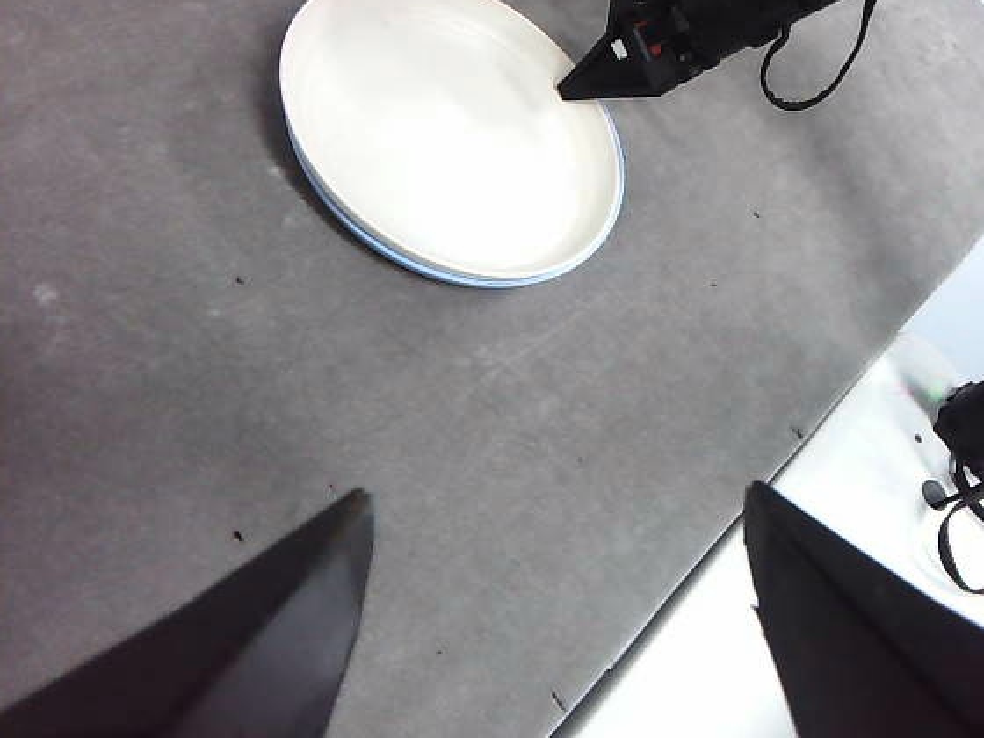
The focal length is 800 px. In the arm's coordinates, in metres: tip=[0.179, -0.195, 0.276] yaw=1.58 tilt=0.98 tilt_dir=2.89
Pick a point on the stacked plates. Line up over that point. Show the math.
Stacked plates: pixel (447, 125)
Where the gripper would land: (337, 714)
Gap right in the image ≈ 0.014 m
Gap up in the image ≈ 0.316 m
Image right, in the arm's axes = (cos(yaw), sin(yaw)) = (cos(1.58), sin(1.58)) = (-0.009, 1.000)
Image up, in the arm's axes = (-sin(yaw), cos(yaw)) = (-1.000, -0.009)
Move = gap right * image right + gap up * image up = 0.014 * (-0.009, 1.000) + 0.316 * (-1.000, -0.009) = (-0.316, 0.011) m
Target = tip + move = (0.179, -0.195) + (-0.316, 0.011) = (-0.137, -0.184) m
Distance to move = sqrt((-0.316)^2 + 0.011^2) = 0.316 m
Lined up before moving (within 0.02 m)? 0.316 >= 0.02, so no
